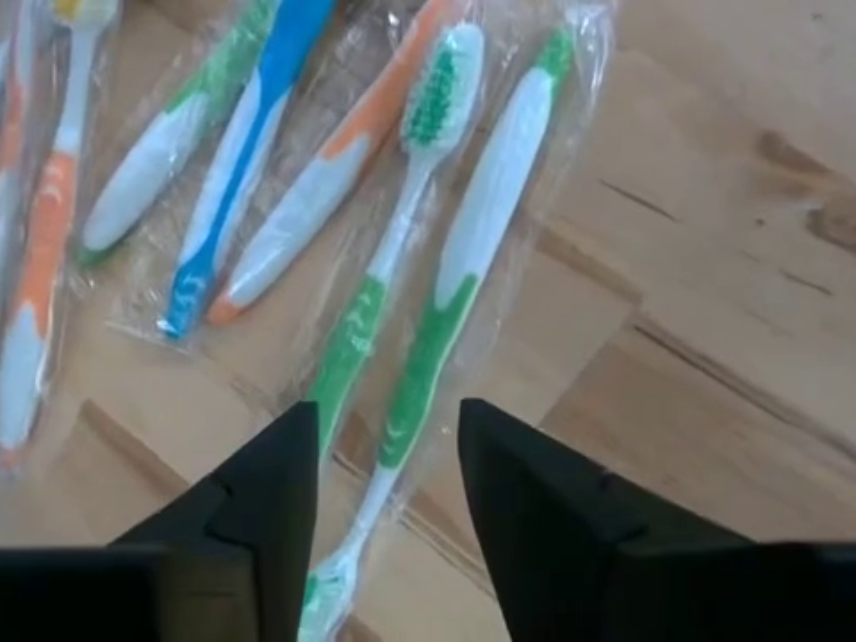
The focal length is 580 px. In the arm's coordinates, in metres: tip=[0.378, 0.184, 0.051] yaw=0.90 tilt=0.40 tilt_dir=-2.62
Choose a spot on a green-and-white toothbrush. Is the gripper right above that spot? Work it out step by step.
Green-and-white toothbrush: pixel (448, 305)
Going straight down, the gripper lands at: (450, 354)
Error right in the image ≈ -0.001 m
Error up in the image ≈ 0.014 m
Image right, in the arm's axes = (cos(yaw), sin(yaw)) = (cos(0.90), sin(0.90)) = (0.622, 0.783)
Image up, in the arm's axes = (-sin(yaw), cos(yaw)) = (-0.783, 0.622)
Move = error right · image right + error up · image up = -0.001 · (0.622, 0.783) + 0.014 · (-0.783, 0.622) = (-0.012, 0.008) m
Target = tip + move = (0.378, 0.184) + (-0.012, 0.008) = (0.366, 0.192) m
Distance to move = √((-0.012)² + 0.008²) = 0.014 m
Lined up (within 0.02 m)? 0.014 < 0.02, so yes
